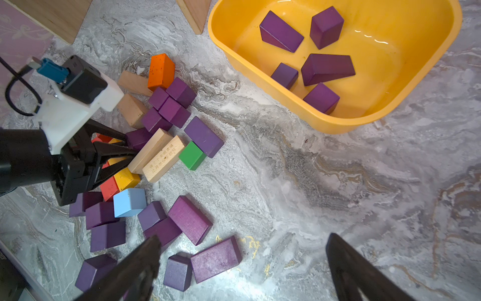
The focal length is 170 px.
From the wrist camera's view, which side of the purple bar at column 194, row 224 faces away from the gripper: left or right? left
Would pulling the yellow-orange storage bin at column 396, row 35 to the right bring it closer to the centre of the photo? no
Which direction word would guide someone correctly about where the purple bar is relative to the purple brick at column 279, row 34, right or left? left
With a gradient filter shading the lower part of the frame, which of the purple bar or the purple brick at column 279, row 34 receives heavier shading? the purple bar
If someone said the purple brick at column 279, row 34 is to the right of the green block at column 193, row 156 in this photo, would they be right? yes
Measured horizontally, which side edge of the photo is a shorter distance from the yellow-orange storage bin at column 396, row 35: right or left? right
